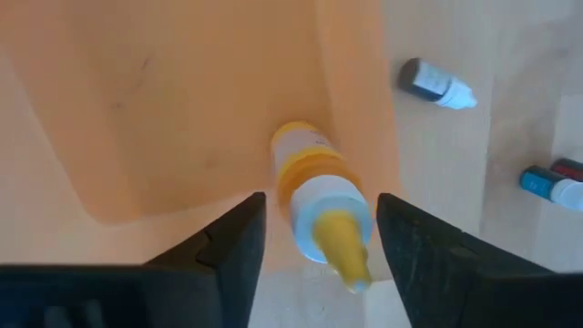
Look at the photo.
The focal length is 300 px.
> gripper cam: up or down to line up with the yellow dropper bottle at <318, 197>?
Shift up.
